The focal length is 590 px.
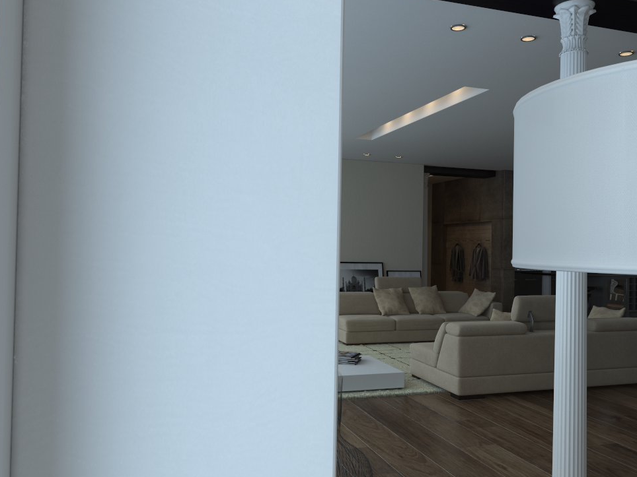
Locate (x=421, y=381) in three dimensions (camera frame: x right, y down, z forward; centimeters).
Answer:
(107, 149, 607)

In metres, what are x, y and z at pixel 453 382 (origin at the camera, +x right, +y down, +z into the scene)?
(1.26, 1.35, 5.45)

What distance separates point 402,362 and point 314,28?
6.71 metres

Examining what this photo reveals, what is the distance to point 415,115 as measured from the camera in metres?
7.34

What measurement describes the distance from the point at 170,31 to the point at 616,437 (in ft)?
15.8

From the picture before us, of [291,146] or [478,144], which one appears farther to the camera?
[478,144]

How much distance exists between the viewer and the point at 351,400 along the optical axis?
5357 mm

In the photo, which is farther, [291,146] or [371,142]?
[371,142]

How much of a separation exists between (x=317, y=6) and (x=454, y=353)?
5143 mm

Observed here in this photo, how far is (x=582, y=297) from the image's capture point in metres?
3.46

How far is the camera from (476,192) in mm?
12522

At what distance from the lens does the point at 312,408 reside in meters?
0.65

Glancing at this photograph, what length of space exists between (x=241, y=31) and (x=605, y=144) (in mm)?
720

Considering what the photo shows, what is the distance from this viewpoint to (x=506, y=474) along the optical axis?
365 cm

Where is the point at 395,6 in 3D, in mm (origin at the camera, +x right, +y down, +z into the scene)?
(508, -1535, 3859)

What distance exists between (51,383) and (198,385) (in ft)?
0.46

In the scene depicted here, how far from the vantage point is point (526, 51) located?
15.4 feet

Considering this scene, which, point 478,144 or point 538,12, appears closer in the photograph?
point 538,12

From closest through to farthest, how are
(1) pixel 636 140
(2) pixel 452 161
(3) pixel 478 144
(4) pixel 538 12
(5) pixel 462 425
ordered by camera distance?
1. (1) pixel 636 140
2. (4) pixel 538 12
3. (5) pixel 462 425
4. (3) pixel 478 144
5. (2) pixel 452 161

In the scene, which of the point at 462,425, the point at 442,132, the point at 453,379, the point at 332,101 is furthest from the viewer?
the point at 442,132

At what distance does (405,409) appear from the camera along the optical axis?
5.08 metres

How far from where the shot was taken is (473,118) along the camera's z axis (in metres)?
7.10

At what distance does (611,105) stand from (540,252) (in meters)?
0.30
